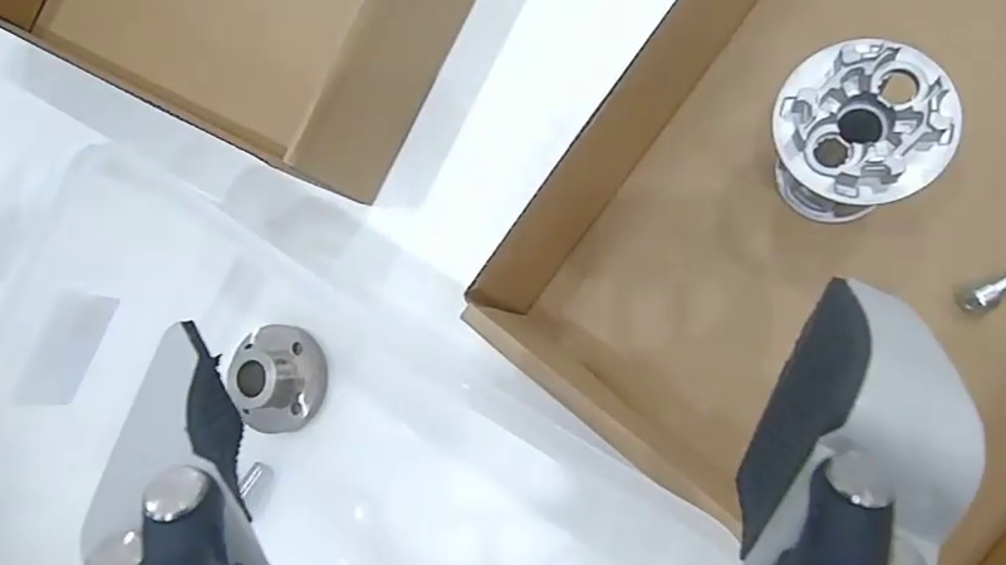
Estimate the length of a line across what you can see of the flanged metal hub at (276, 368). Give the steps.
Real size ~ 5.4 cm
Edge pixels: (276, 325), (276, 433)
Apparent size = 433 - 325 = 108 px
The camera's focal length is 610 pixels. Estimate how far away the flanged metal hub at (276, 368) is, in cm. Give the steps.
Depth = focal length * real size / apparent size = 610 * 5.4 / 108 = 30.5 cm
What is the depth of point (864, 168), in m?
0.200
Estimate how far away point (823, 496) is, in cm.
7.3
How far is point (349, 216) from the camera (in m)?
0.316
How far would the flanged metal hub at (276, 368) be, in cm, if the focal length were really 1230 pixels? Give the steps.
Depth = focal length * real size / apparent size = 1230 * 5.4 / 108 = 61.5 cm
